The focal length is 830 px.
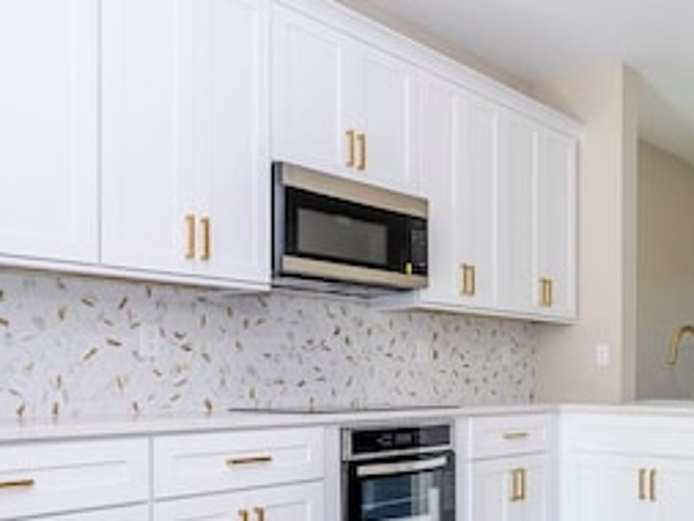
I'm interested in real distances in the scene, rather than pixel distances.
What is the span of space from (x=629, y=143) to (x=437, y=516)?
7.63 ft

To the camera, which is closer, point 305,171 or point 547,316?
point 305,171

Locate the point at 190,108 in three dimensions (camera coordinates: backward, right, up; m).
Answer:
(-2.98, -0.47, 0.47)

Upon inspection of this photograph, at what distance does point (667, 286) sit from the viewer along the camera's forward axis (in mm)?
5740

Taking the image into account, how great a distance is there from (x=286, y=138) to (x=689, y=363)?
3.98 metres

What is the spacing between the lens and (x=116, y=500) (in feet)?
7.89

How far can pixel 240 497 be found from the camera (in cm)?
265

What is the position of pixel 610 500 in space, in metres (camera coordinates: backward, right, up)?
(-3.63, 1.21, -1.11)

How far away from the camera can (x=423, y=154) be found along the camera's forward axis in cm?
368

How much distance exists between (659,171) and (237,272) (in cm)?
382

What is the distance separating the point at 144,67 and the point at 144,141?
0.74 feet

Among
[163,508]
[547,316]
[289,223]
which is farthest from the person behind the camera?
[547,316]

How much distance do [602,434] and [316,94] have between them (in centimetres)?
193

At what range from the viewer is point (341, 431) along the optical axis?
2912 mm

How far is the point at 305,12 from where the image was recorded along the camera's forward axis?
3.31m

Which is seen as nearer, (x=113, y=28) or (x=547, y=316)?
(x=113, y=28)

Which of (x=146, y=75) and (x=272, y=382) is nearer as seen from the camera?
(x=146, y=75)

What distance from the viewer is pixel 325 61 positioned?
336 cm

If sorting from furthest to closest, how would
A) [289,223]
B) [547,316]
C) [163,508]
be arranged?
1. [547,316]
2. [289,223]
3. [163,508]

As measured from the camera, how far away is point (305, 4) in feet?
10.9

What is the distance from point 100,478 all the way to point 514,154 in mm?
2504

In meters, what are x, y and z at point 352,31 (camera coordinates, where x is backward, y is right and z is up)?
(-3.46, 0.05, 0.86)

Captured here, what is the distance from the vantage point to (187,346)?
322cm
